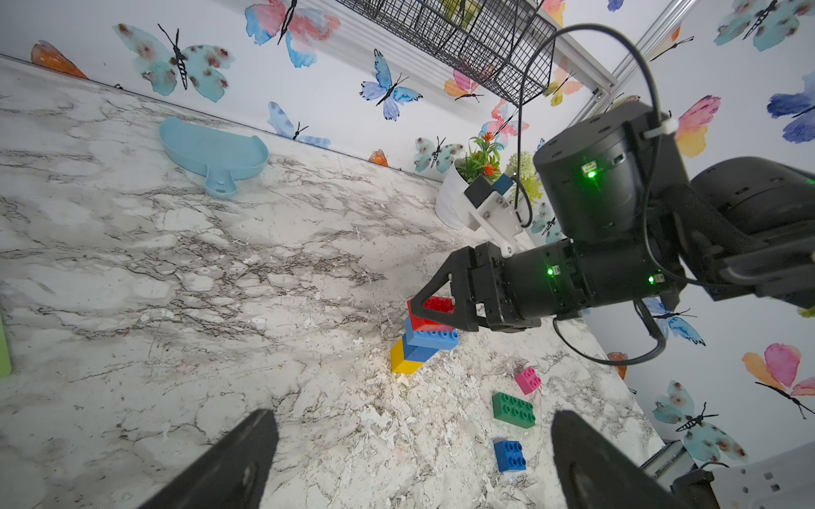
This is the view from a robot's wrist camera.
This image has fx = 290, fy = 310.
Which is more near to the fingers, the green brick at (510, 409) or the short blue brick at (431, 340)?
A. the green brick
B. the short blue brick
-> B. the short blue brick
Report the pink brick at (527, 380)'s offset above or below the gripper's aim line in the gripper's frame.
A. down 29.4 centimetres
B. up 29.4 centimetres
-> A. down 29.4 centimetres
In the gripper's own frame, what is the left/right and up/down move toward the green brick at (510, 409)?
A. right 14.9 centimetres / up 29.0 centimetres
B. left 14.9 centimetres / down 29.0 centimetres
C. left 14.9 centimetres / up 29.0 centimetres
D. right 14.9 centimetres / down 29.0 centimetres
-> D. right 14.9 centimetres / down 29.0 centimetres
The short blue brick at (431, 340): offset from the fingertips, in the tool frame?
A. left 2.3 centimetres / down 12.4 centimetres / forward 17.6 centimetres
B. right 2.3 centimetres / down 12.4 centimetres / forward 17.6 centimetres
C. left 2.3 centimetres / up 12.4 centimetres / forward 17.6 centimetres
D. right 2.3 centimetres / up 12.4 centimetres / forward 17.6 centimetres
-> B. right 2.3 centimetres / down 12.4 centimetres / forward 17.6 centimetres
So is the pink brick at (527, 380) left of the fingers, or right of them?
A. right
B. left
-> A. right
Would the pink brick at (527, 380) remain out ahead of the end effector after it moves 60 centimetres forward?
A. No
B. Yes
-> A. No
